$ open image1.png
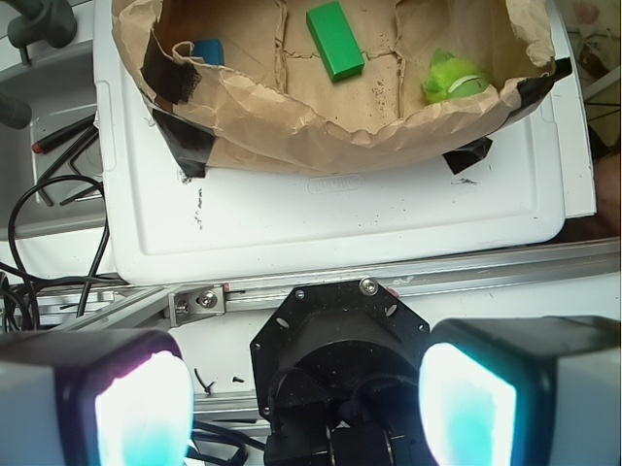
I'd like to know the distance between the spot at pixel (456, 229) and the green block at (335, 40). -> About 7.7 inches
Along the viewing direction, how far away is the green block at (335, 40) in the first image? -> About 10.5 inches
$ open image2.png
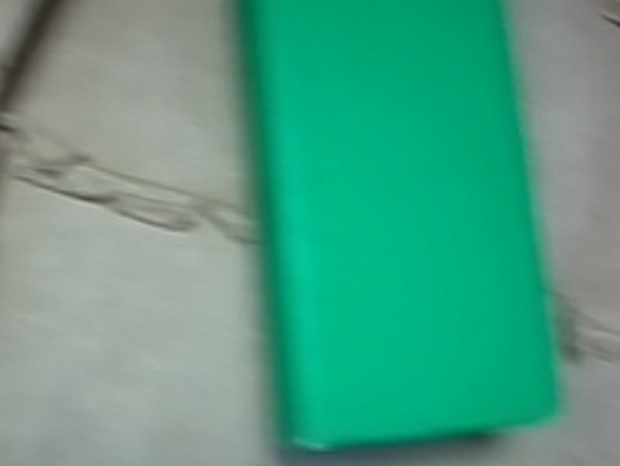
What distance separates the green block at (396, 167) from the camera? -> About 3.5 inches
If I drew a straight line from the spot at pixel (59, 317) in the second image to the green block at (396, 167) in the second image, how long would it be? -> About 1.6 inches
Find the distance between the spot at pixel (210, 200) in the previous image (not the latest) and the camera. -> About 11.4 inches
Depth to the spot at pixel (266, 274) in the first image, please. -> About 11.5 inches
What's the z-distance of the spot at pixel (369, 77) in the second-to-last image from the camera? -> About 11.2 inches
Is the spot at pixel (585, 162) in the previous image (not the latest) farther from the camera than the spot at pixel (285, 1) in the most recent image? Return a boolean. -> True
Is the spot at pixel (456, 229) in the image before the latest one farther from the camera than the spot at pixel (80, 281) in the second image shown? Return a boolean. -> True
